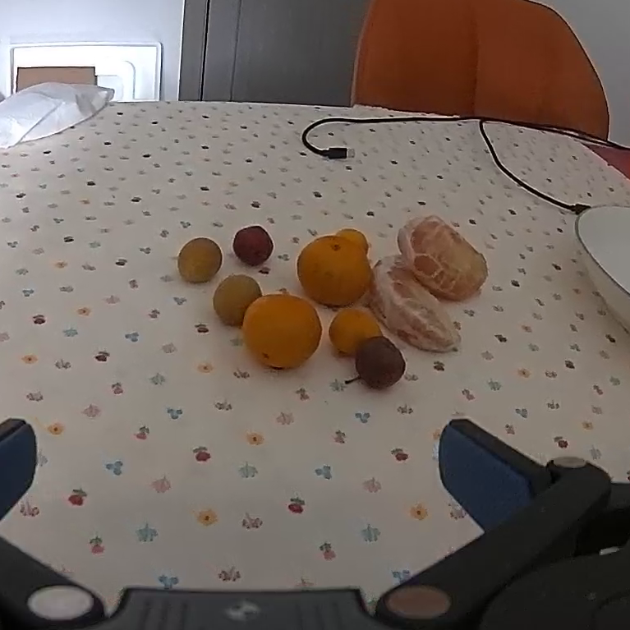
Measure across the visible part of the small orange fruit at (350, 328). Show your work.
True size ≈ 2.6 cm
Endpoints: (331, 343), (371, 314)
Size in pixels = √((371 − 331)² + (343 − 314)²) = 49 px
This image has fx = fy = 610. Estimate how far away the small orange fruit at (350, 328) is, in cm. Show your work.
Distance = focal length × true size / size in pixels = 610 × 2.6 / 49 = 32.4 cm
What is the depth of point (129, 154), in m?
0.52
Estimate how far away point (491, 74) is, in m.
0.91
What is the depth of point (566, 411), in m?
0.29
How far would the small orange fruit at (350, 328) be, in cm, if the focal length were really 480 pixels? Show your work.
Distance = focal length × true size / size in pixels = 480 × 2.6 / 49 = 25.5 cm
